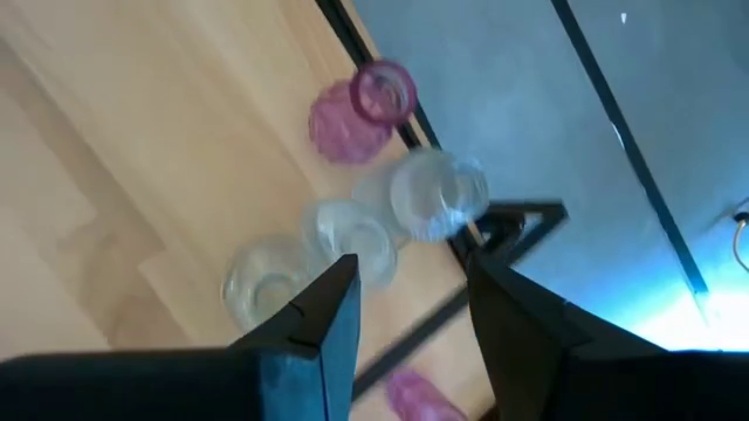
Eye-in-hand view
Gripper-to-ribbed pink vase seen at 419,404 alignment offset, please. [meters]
Right by 0.033 metres; down by 0.243 metres
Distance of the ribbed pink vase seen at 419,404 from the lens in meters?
0.362 metres
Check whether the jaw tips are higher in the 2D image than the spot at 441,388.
Yes
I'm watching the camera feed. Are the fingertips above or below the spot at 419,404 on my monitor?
Above
